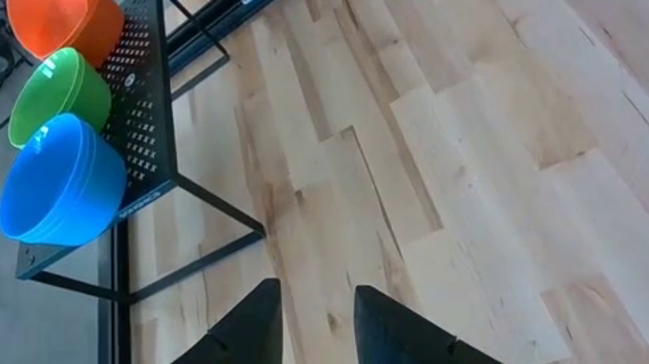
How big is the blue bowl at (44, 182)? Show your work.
True size ≈ 10.4 cm
Edges: (38, 242), (94, 130)
Size in the image = √((94 − 38)² + (242 − 130)²) = 125 px
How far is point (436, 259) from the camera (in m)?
0.375
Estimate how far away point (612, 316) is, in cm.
29.6
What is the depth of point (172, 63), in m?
0.692
